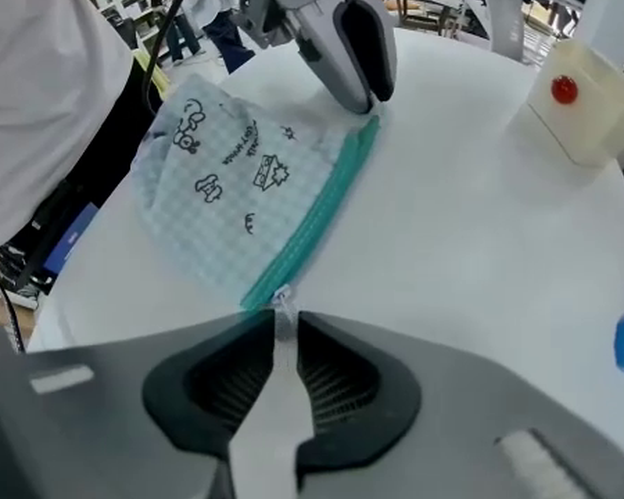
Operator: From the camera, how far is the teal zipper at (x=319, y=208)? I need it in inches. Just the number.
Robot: 4.7
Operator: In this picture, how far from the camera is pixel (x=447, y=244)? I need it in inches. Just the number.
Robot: 4.8
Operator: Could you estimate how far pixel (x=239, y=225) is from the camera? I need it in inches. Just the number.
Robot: 4.9
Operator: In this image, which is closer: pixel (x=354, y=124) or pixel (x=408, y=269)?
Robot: pixel (x=408, y=269)
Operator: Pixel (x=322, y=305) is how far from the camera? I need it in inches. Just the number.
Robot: 4.6
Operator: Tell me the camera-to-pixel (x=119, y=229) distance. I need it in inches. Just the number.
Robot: 5.9
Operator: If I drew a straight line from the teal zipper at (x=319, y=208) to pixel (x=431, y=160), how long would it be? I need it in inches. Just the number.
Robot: 4.1
